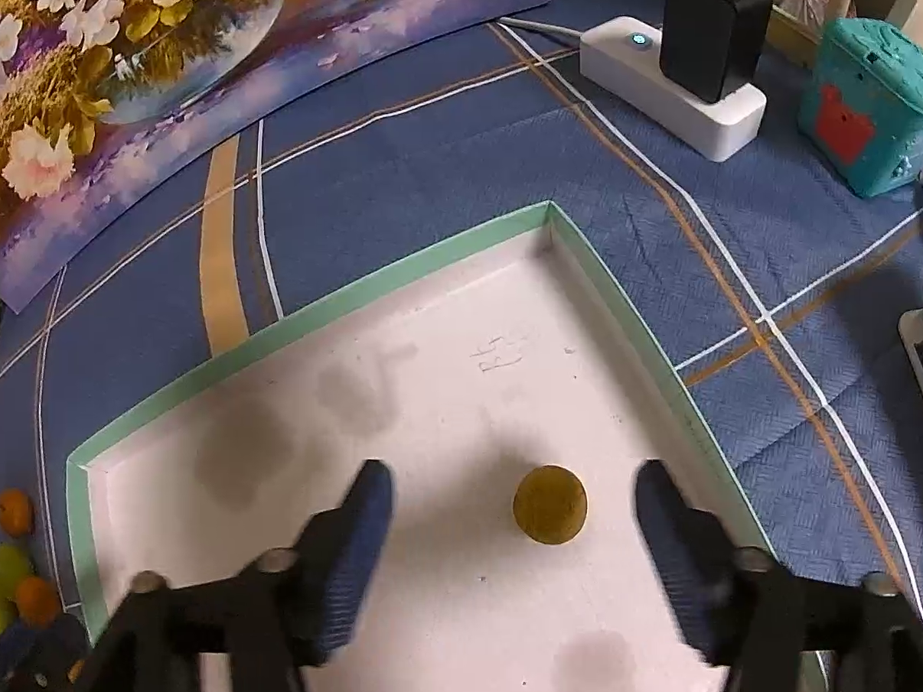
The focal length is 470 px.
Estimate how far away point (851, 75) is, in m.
0.164
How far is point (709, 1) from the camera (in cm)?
15.3
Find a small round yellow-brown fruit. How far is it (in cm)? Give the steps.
Location: (552, 504)
Opposite edges: (516, 493), (586, 516)
Size in the image = sqrt((586 - 516)^2 + (516 - 493)^2) = 74 px
Real size ≈ 2.4 cm
Depth = focal length * real size / size in the image = 470 * 2.4 / 74 = 15.2 cm
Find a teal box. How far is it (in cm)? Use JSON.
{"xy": [879, 107], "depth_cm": 15.8}
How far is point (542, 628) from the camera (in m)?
0.146
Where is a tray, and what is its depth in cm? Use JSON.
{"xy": [505, 670], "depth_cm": 14.1}
